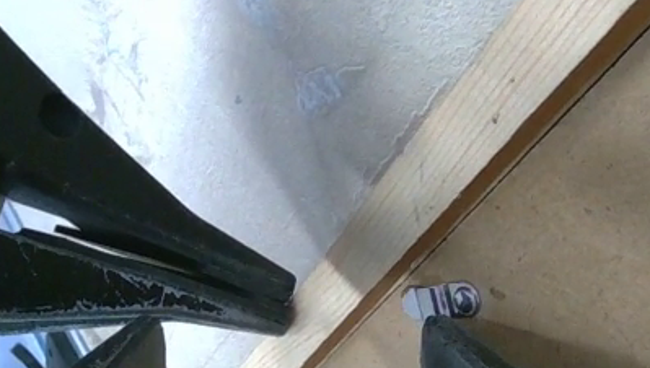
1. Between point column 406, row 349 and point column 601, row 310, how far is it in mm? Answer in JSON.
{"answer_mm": 53}
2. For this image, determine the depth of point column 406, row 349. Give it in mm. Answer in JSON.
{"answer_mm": 162}
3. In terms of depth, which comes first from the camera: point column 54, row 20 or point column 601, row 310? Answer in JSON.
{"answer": "point column 601, row 310"}
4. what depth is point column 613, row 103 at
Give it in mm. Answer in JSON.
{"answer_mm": 113}
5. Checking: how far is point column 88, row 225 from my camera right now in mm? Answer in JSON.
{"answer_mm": 140}
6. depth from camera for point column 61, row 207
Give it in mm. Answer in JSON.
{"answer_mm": 134}
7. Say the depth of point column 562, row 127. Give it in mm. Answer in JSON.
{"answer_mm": 121}
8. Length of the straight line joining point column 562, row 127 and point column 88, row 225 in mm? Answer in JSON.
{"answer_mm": 91}
